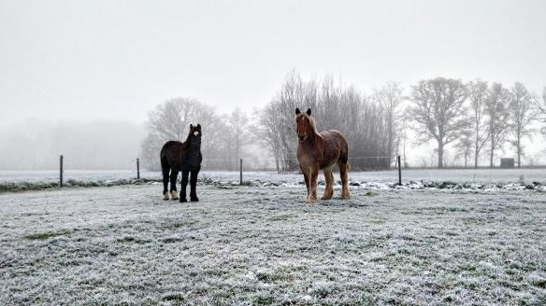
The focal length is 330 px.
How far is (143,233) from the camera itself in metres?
4.10

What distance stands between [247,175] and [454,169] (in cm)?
2098

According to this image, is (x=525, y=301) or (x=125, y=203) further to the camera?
(x=125, y=203)

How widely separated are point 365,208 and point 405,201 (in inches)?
64.8

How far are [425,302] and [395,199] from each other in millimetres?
5884

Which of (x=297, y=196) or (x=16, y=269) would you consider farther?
(x=297, y=196)

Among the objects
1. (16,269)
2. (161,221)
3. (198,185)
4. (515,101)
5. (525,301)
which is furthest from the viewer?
(515,101)

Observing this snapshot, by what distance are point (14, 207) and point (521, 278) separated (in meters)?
8.26

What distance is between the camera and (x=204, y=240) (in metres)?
3.79

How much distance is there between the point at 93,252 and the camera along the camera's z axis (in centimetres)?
338

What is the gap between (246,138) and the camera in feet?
162

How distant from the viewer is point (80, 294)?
7.81 ft

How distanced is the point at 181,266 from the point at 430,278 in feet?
6.69

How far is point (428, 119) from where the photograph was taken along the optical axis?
1375 inches

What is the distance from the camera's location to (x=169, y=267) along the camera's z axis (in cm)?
290

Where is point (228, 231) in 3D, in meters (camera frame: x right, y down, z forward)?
(-0.56, 0.99, 4.18)

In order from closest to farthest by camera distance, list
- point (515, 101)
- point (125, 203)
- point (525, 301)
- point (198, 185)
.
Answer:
point (525, 301) < point (125, 203) < point (198, 185) < point (515, 101)

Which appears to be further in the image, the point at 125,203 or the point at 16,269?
the point at 125,203

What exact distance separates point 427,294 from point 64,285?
2679 mm

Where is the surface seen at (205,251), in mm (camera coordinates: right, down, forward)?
(-678, 984, 3339)

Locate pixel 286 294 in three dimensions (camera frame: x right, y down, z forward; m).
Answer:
(0.09, 0.98, 2.32)

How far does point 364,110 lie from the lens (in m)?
31.2

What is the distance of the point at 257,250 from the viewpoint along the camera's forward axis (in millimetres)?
3343
